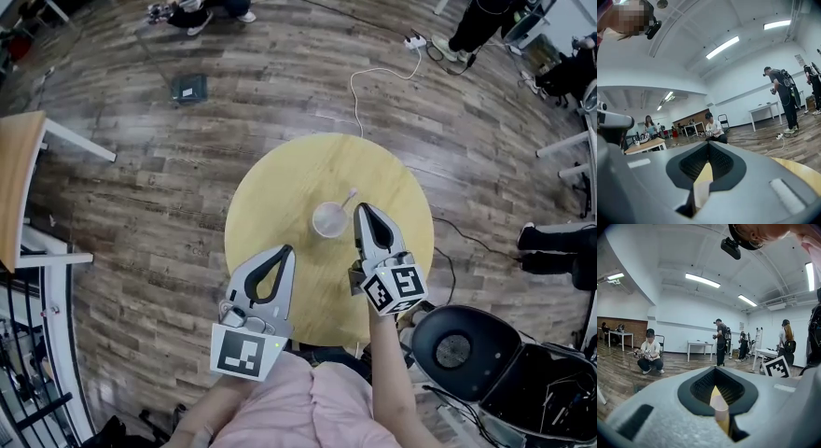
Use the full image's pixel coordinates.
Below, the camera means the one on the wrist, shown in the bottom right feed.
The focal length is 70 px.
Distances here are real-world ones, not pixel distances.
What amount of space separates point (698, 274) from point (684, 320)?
6.287 feet

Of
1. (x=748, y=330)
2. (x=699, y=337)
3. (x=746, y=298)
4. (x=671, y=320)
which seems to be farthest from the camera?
(x=748, y=330)

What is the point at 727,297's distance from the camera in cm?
310.1

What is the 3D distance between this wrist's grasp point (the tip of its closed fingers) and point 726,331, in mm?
1864

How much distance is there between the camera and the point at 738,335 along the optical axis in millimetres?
3940

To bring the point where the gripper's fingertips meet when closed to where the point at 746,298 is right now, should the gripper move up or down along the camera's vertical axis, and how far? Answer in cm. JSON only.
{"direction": "up", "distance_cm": 156.7}

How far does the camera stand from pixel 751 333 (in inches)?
155.42

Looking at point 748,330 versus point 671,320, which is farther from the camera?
point 748,330

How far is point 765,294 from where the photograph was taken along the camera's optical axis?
219.0 cm

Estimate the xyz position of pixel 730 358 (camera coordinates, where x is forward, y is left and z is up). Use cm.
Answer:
(301.7, -102.3, -110.1)

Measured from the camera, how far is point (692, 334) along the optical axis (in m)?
3.072

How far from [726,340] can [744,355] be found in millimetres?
1689

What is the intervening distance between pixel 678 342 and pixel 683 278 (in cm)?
270.0

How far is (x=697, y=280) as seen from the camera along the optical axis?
1.660 meters

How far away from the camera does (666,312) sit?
255.2cm

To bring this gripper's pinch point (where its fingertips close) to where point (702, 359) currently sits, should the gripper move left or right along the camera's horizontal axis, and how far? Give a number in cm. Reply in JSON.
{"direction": "left", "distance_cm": 26.0}

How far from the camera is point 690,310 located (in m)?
2.909

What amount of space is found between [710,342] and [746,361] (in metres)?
2.018

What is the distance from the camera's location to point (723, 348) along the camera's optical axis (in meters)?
1.853

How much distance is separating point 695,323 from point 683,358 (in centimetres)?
163.5

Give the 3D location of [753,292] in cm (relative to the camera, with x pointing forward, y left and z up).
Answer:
(234.1, -200.8, 201.9)

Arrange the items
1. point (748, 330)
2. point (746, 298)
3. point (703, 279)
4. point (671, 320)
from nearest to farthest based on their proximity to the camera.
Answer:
point (703, 279) → point (746, 298) → point (671, 320) → point (748, 330)

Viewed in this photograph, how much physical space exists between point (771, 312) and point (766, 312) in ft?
0.978

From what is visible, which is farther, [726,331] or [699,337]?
[699,337]

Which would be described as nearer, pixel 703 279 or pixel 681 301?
pixel 703 279

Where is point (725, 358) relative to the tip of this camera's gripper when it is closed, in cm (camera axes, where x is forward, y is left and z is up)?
(285.3, -75.3, -101.6)

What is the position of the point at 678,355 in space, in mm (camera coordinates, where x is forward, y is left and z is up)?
(2610, 1288, -841)
